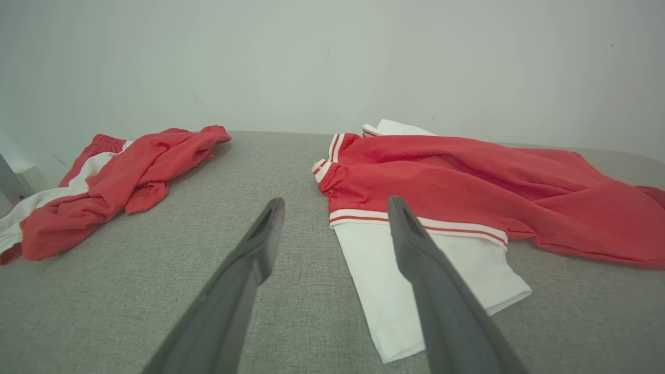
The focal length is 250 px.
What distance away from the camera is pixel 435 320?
6.5 cm

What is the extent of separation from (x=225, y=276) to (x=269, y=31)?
625 mm

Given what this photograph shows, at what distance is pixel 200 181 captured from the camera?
0.319 meters

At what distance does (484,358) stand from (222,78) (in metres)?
0.697

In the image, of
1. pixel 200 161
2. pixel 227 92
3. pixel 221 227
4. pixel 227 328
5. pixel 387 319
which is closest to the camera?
pixel 227 328

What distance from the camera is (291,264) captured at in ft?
0.717

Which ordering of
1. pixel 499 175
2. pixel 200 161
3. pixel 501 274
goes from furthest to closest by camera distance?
1. pixel 200 161
2. pixel 499 175
3. pixel 501 274

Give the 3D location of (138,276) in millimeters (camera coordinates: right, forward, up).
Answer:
(-167, 208, -66)

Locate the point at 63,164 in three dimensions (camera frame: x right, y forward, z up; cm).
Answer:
(-80.6, 70.4, 10.5)

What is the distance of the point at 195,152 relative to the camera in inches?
13.07

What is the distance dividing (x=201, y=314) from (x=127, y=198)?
0.286m

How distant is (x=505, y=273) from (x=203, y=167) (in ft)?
1.225

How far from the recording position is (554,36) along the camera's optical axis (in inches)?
21.45

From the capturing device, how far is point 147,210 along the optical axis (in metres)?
0.272

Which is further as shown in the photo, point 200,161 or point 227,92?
point 227,92

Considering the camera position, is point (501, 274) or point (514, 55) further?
point (514, 55)

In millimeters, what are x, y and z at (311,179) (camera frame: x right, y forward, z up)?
(-28, 320, 26)

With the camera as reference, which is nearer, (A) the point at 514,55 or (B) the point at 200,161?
(B) the point at 200,161

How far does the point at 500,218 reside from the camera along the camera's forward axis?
24.6cm

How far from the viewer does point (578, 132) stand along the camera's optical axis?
659 millimetres

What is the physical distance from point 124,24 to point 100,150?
378 mm

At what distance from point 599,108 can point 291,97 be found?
0.805 m

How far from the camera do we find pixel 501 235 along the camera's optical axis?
0.228 metres
